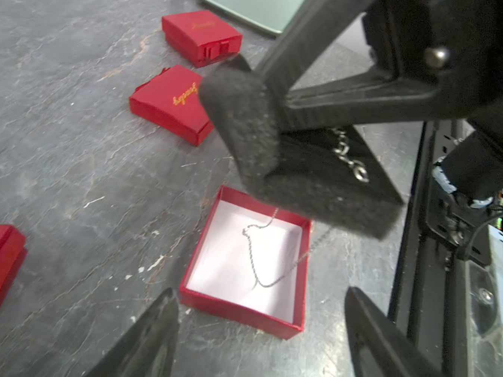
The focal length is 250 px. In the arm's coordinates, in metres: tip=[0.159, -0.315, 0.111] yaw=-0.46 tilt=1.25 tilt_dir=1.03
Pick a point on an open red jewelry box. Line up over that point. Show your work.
Open red jewelry box: pixel (241, 312)
Where the gripper would land: (223, 349)
Offset right in the image ≈ 0.008 m
Offset up in the image ≈ 0.016 m
Image right, in the arm's axes = (cos(yaw), sin(yaw)) = (cos(-0.46), sin(-0.46)) = (0.896, -0.444)
Image up, in the arm's axes = (-sin(yaw), cos(yaw)) = (0.444, 0.896)
Move = offset right × image right + offset up × image up = 0.008 × (0.896, -0.444) + 0.016 × (0.444, 0.896) = (0.014, 0.011) m
Goal = tip + move = (0.159, -0.315) + (0.014, 0.011) = (0.173, -0.304) m
Distance to move = √(0.014² + 0.011²) = 0.018 m
Lined up before moving (within 0.02 m)? 0.018 < 0.02, so yes
